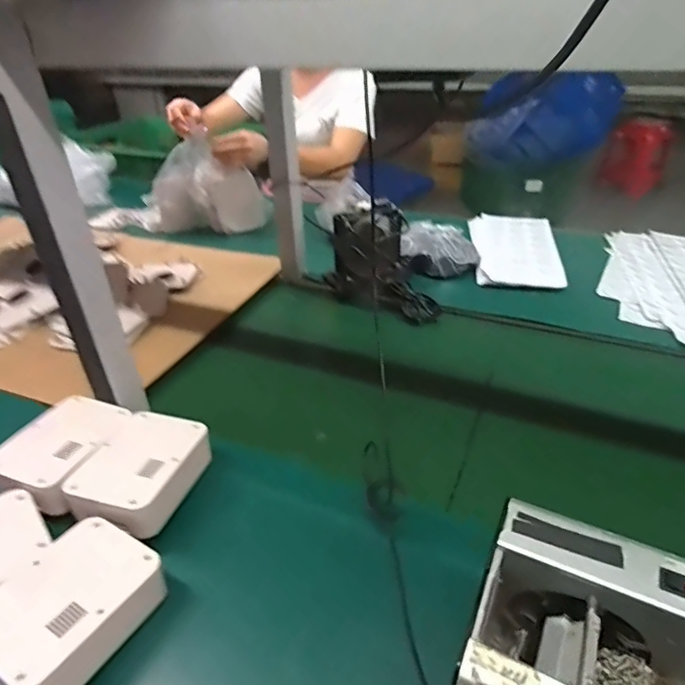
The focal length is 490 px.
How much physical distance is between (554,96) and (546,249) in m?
1.92

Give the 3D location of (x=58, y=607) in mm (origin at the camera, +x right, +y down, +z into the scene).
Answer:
(-225, 210, 392)

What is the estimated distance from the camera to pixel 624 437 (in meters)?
0.59

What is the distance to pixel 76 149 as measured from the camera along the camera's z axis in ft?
4.27

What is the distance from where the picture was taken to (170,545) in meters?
0.47

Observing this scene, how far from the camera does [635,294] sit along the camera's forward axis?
0.83 metres

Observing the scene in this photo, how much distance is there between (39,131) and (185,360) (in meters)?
0.37

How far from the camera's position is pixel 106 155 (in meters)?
1.41

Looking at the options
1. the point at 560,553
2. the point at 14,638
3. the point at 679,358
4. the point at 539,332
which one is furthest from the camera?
the point at 539,332

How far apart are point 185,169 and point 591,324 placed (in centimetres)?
85.0

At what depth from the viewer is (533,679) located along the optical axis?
0.839 feet

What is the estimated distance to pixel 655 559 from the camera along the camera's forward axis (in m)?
0.30

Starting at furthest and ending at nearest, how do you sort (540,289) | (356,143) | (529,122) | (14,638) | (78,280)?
(529,122) → (356,143) → (540,289) → (78,280) → (14,638)

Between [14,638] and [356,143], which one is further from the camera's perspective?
[356,143]

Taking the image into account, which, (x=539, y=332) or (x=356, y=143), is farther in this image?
(x=356, y=143)

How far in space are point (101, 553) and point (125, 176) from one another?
131.2cm

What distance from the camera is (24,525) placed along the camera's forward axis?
458 millimetres

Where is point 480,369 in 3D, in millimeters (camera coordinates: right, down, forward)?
(199, 39, 713)

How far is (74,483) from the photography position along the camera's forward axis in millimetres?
481

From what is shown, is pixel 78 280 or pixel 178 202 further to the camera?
pixel 178 202

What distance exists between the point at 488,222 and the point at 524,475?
71.6 centimetres

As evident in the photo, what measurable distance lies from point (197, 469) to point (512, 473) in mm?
346

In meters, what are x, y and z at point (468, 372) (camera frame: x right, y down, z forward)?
(0.181, 0.043, 0.708)
